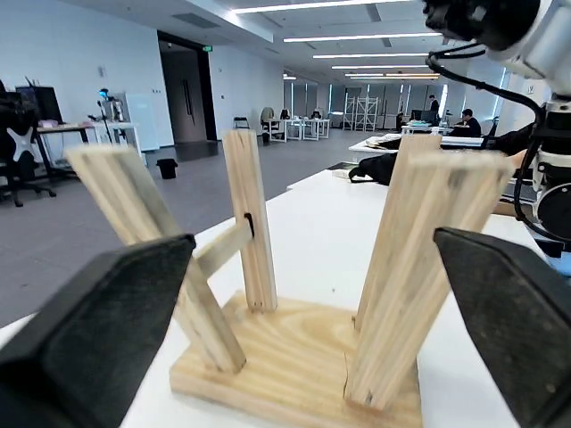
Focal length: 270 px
In the depth comparison of the point at (138, 293) and the point at (169, 222), the closer one is the point at (138, 293).
From the viewpoint of this photo, the point at (409, 355) is 171mm away.
Along the camera's viewing axis, the point at (111, 273) is 60mm out.
The range from the camera to the point at (484, 358) is 72mm.
Going straight from the point at (409, 355) to the point at (169, 222) covers 166mm.
From the viewpoint of this photo, the point at (341, 414) is 202mm away.
The camera's distance to the point at (529, 153) comes out to 310mm.
